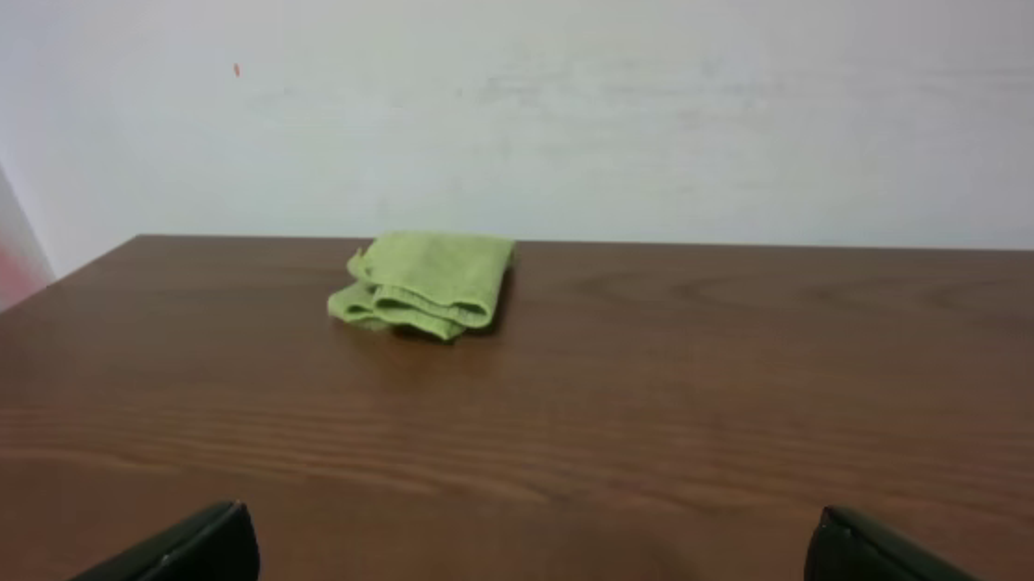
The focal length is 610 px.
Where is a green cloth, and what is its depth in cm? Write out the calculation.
Pixel: (429, 275)
Edge pixels: (350, 271), (499, 292)
Apparent span = sqrt((499 - 350)**2 + (292 - 271)**2) = 150 px
Actual span ~ 12.4 cm
Depth = focal length * actual span / apparent span = 610 * 12.4 / 150 = 50.4 cm
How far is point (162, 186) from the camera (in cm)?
70.7
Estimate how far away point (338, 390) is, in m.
0.42
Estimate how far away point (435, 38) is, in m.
0.58
